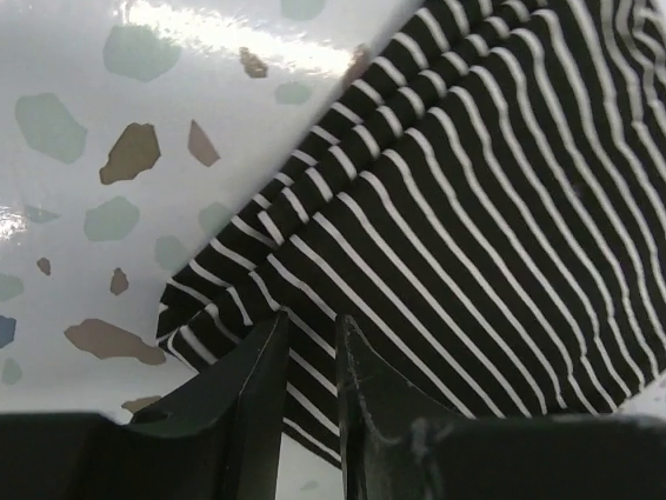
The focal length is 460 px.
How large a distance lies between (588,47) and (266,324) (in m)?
0.15

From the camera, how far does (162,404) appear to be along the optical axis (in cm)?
8.0

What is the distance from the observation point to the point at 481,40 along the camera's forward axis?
0.15 metres

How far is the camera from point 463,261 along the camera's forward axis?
0.18 metres

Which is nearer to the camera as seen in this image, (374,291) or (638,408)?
(374,291)

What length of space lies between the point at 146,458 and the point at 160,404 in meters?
0.04

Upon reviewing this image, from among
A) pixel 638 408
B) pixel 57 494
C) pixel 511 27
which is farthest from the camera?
pixel 638 408

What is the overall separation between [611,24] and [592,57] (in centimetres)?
1.3

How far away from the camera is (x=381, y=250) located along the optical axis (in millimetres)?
161

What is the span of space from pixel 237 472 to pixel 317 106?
108 millimetres

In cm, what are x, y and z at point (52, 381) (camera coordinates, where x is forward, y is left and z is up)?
(14.1, 8.6, -4.1)

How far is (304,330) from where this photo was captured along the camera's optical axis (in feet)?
0.53

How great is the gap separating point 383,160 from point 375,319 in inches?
2.30

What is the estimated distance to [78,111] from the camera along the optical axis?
120 millimetres

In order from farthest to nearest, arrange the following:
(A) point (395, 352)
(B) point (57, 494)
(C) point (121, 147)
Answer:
(A) point (395, 352), (C) point (121, 147), (B) point (57, 494)

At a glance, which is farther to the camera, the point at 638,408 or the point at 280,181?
the point at 638,408

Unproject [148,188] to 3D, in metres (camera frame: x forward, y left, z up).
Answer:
(0.134, 0.054, 0.018)

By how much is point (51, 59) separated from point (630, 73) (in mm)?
197

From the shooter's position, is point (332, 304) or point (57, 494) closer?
point (57, 494)

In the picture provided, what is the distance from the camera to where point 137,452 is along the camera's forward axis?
43 millimetres

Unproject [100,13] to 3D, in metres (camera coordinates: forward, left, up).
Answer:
(0.115, 0.059, 0.060)

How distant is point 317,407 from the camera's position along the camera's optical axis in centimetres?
17.7

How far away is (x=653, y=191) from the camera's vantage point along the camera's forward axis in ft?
0.67
